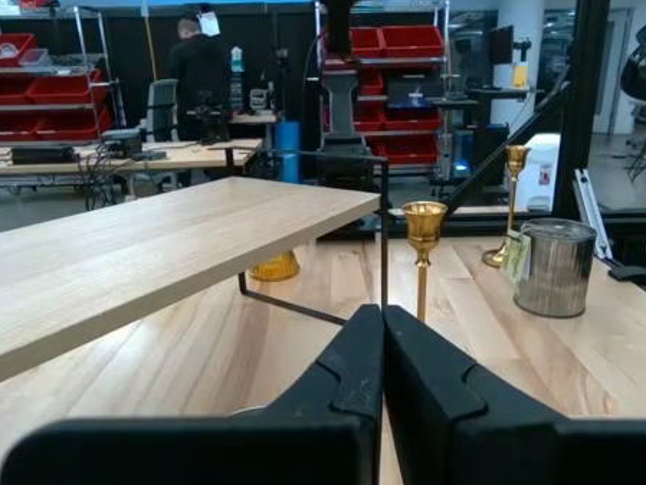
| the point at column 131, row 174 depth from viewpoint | 209 centimeters |
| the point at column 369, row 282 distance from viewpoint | 60 centimeters |
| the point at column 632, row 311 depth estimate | 50 centimeters |
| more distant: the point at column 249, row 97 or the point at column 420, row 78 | the point at column 249, row 97 |
